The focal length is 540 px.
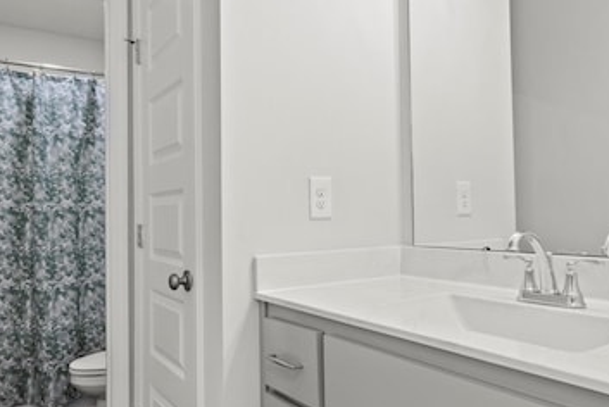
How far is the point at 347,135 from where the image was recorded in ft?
5.49

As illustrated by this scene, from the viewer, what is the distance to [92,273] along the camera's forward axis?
10.7 feet

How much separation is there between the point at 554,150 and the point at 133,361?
180cm

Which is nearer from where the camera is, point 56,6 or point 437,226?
point 437,226

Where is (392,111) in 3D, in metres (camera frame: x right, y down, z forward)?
(0.30, -0.31, 1.78)

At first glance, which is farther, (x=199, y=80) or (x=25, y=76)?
(x=25, y=76)

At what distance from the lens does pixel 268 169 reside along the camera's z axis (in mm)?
1519

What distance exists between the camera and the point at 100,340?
10.7ft

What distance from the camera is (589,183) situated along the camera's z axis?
1263 millimetres

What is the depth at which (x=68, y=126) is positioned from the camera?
10.7 ft

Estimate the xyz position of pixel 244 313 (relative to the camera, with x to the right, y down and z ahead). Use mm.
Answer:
(-164, 302, 1482)

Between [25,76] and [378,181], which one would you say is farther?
[25,76]

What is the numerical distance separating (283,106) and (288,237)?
0.38 meters

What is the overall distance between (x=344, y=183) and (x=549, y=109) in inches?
24.2

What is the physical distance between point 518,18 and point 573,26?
0.55ft

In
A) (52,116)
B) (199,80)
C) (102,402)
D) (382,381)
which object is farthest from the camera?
(52,116)

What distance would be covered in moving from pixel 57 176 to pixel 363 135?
7.29ft

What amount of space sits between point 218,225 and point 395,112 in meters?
0.72

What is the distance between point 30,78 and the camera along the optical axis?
317 cm

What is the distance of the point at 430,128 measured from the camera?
171 cm

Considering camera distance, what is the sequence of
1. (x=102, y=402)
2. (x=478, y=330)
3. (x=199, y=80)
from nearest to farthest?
(x=478, y=330), (x=199, y=80), (x=102, y=402)

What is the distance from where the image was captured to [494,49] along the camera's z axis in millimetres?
1515

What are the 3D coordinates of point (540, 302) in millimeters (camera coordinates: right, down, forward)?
(545, 228, 1217)
